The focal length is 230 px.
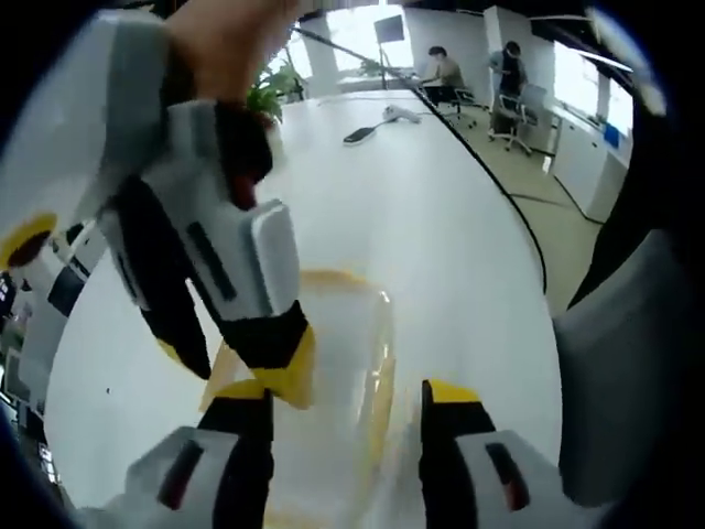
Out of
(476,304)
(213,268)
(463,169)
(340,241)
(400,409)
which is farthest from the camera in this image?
(463,169)

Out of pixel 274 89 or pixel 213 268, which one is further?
pixel 274 89

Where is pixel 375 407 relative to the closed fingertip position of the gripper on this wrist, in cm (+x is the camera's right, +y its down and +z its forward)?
(2.3, 6.0, 4.4)

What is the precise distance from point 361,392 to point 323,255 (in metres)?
0.169

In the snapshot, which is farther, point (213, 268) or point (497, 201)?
point (497, 201)

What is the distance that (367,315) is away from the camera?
0.740 feet

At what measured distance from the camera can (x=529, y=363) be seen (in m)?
0.160

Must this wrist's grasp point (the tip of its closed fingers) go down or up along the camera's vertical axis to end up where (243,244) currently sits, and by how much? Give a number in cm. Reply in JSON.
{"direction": "up", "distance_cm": 5.8}

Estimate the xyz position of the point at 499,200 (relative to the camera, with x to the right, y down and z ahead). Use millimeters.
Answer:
(246, -119, 313)

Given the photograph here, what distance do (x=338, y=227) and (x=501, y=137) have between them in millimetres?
3474

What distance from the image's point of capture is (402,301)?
0.752ft

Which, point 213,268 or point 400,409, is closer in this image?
point 213,268

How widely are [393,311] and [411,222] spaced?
137mm

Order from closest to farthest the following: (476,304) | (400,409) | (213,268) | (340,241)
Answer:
(213,268)
(400,409)
(476,304)
(340,241)

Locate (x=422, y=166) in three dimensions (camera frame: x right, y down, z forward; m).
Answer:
(0.140, -0.204, 0.402)

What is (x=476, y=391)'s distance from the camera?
159mm

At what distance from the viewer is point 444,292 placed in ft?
0.745

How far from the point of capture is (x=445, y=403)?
7.9cm

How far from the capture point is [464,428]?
6.1 centimetres

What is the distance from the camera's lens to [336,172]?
16.73 inches

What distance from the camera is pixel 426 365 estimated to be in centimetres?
18.4

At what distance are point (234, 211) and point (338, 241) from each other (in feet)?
0.805

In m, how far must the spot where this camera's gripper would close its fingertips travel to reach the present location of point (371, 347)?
0.084

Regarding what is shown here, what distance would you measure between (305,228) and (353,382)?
22.1 centimetres

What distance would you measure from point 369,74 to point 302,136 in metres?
3.299

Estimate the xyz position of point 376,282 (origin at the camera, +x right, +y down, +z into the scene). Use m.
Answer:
(0.028, 0.011, 0.248)

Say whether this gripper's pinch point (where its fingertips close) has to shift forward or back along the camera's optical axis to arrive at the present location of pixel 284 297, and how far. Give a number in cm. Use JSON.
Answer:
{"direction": "back", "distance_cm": 5.6}
